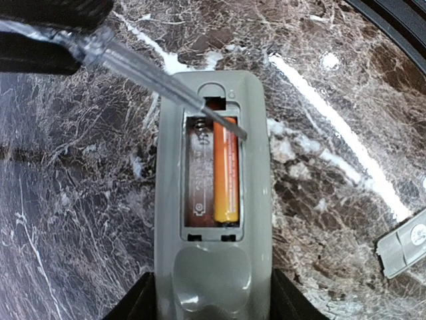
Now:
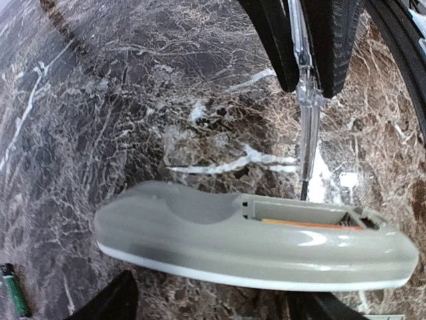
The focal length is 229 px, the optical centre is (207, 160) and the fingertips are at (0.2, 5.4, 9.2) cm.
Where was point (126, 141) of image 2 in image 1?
[112, 230]
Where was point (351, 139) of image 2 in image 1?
[277, 72]
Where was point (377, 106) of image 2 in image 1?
[279, 14]
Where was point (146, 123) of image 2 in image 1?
[112, 205]
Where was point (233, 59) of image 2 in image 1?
[128, 94]
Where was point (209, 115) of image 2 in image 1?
[146, 161]
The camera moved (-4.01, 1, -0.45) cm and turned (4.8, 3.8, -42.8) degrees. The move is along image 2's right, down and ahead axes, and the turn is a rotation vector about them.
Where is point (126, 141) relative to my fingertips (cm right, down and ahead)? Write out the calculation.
In image 1: (112, 230)
Lens distortion: too large to triangulate
Depth ≈ 13.6 cm
Right of the camera ≈ -5.0 cm
Down from the camera ≈ -1.2 cm
From the fingertips = (right, down, depth) - fingertips = (-5.0, -1.2, 13.6) - (0.2, 5.4, 9.2) = (-5.2, -6.6, 4.4) cm
Between the fingers? no
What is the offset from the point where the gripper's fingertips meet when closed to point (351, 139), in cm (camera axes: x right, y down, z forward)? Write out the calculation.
In image 1: (277, 72)
Lens distortion: too large to triangulate
Depth ≈ 12.2 cm
Right of the camera ≈ 8.9 cm
Down from the camera ≈ -1.3 cm
From the fingertips = (right, down, depth) - fingertips = (8.9, -1.3, 12.2) - (0.2, 5.4, 9.2) = (8.7, -6.7, 3.0) cm
Between the fingers? no
